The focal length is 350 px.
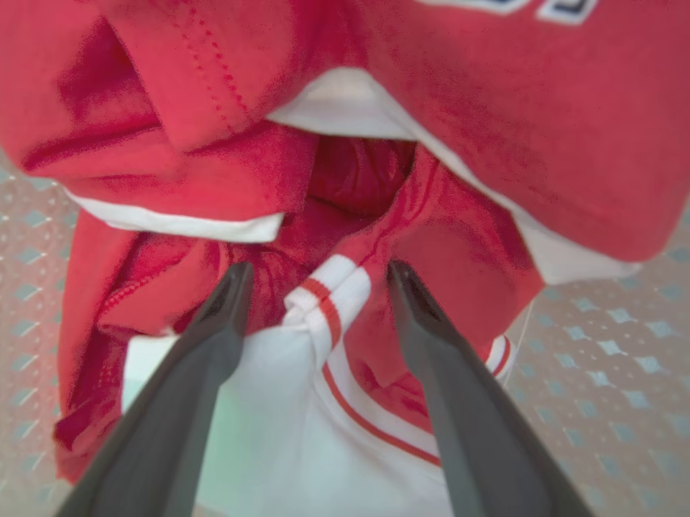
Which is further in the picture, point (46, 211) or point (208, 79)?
point (46, 211)

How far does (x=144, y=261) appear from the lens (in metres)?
0.12

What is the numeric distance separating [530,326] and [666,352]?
59 millimetres

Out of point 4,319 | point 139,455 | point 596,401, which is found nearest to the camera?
point 139,455

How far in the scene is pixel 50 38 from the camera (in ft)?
0.22

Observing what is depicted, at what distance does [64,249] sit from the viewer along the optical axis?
0.12m

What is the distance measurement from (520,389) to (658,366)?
0.200ft

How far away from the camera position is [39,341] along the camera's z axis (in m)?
0.12

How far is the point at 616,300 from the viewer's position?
131 mm

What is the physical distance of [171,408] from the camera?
6.3 centimetres

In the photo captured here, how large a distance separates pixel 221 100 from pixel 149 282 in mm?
69

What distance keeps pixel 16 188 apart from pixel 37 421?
3.31 inches

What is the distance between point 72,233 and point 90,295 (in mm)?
31

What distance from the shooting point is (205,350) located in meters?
0.07

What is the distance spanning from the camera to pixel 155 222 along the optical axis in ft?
0.33

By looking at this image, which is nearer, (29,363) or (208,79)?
(208,79)

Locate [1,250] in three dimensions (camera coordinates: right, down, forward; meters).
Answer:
(-0.105, -0.002, 0.099)

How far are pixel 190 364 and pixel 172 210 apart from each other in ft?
0.16

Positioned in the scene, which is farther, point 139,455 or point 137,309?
point 137,309

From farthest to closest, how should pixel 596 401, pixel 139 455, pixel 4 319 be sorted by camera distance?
pixel 596 401
pixel 4 319
pixel 139 455

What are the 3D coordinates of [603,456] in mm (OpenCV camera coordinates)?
(88, 68, 121)

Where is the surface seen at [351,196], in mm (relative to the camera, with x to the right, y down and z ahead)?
(2, -23, 128)

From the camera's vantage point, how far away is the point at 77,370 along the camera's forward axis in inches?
4.50
